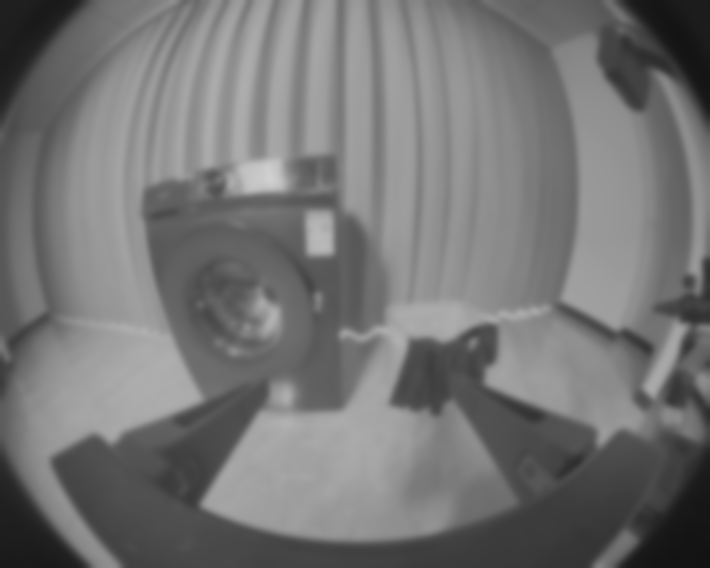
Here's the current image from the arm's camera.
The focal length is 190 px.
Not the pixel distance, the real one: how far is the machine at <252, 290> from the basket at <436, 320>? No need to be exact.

approximately 75 cm

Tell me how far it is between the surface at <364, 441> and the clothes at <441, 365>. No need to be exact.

approximately 37 cm

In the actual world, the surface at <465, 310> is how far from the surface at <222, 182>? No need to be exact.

approximately 96 cm

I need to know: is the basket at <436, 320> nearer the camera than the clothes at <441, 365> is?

no

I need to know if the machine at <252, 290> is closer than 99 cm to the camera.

yes

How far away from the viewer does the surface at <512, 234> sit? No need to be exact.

approximately 107 cm

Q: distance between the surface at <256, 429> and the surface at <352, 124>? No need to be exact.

approximately 143 cm

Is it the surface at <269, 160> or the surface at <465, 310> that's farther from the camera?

the surface at <465, 310>

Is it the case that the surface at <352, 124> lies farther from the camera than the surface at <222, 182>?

yes

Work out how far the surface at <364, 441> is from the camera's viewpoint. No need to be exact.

approximately 54 cm

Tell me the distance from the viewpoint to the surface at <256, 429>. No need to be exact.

approximately 55 cm

